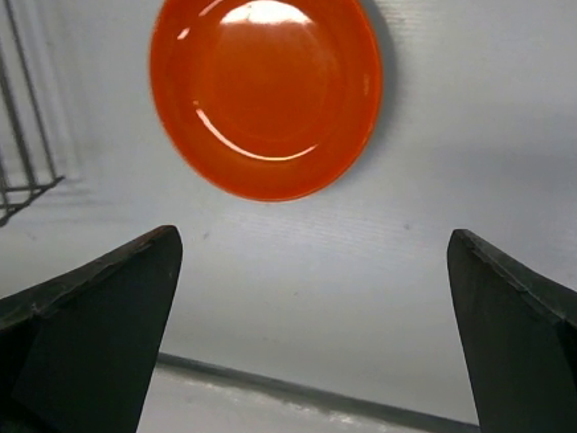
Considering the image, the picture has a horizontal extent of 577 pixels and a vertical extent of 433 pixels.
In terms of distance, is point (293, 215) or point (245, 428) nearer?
point (293, 215)

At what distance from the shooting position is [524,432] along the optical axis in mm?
91

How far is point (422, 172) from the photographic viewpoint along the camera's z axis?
308 mm

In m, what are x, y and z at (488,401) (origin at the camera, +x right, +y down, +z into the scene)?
(0.043, 0.040, 0.111)

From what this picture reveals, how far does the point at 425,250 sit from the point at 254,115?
5.43 inches

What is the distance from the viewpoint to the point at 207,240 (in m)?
0.38

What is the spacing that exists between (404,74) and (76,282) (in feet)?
0.78

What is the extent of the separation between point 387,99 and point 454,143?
0.156 ft

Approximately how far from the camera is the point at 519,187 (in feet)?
0.95

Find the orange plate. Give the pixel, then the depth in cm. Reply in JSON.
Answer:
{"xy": [265, 72], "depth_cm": 32.0}

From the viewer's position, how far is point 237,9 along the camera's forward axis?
31.2 cm

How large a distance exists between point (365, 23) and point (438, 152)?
0.09 metres

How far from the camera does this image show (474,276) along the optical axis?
0.396 feet

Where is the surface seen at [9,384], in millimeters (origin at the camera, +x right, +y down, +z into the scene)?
(-39, 24, 79)

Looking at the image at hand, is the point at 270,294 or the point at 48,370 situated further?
the point at 270,294

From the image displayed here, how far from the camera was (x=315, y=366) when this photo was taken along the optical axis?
0.38 meters

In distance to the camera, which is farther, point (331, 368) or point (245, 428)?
point (245, 428)

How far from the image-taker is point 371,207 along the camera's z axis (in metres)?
0.33
